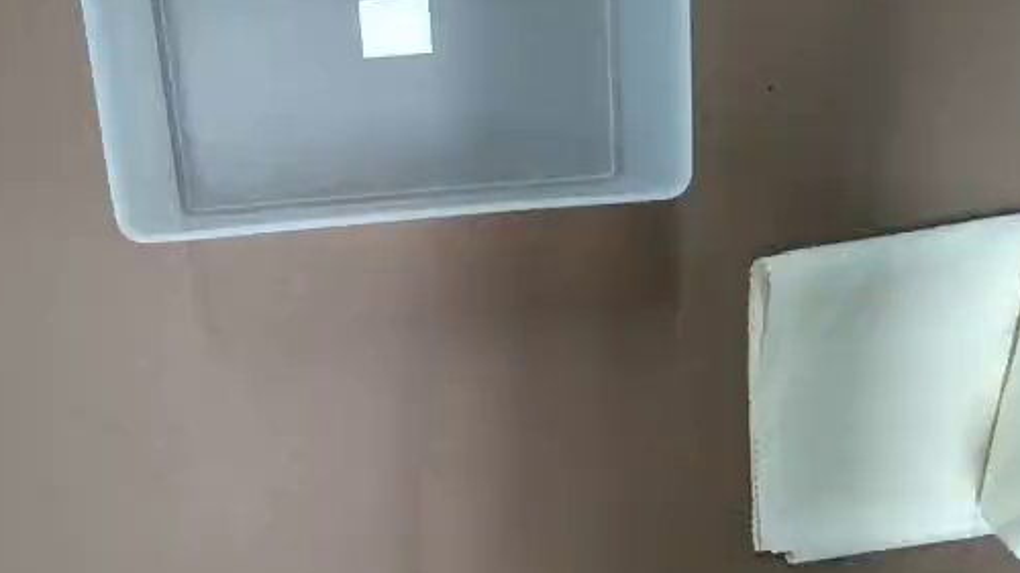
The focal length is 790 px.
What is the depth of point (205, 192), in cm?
53.3
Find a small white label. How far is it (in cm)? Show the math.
Location: (394, 23)
Opposite edges: (362, 29), (431, 24)
Size in the image = √((431 − 362)² + (29 − 24)²) = 69 px
Actual size ≈ 4.5 cm
Distance from the camera = focal length × actual size / size in the image = 790 × 4.5 / 69 = 51.5 cm
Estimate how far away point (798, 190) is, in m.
0.55
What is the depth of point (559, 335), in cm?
56.6
